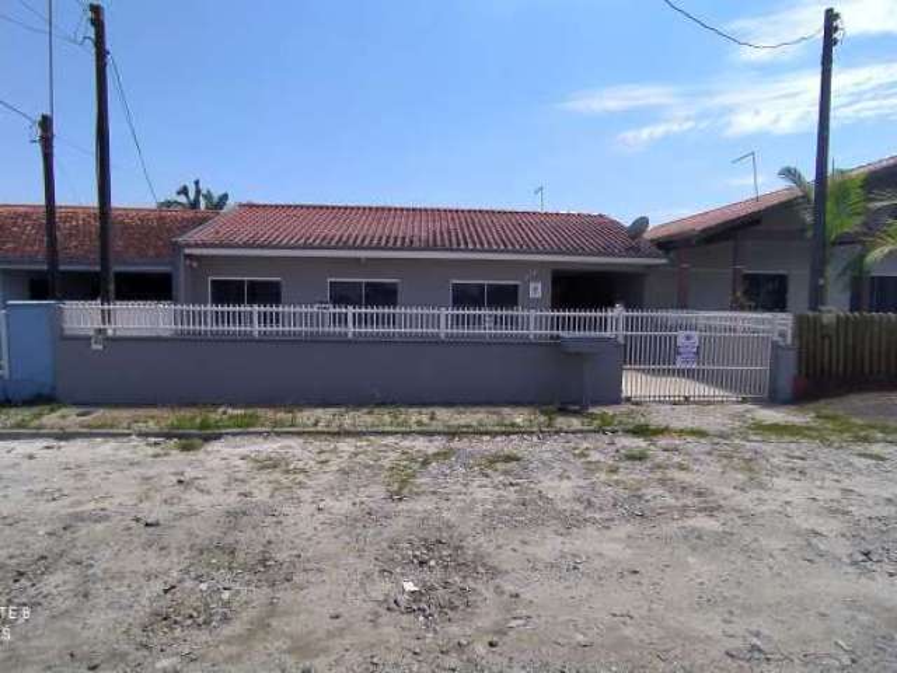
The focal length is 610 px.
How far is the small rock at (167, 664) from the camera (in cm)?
305.5
